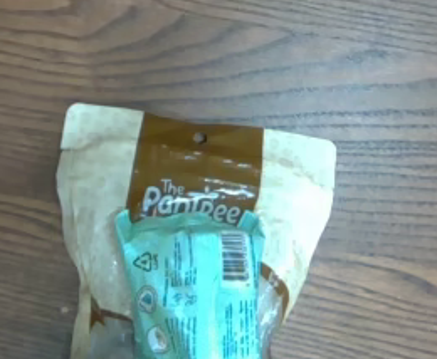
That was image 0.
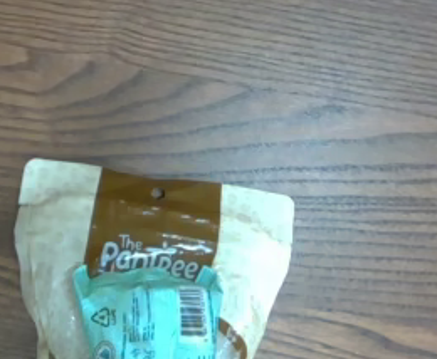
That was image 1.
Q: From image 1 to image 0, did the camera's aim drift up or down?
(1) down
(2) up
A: 1
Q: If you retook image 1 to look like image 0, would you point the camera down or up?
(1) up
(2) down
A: 2
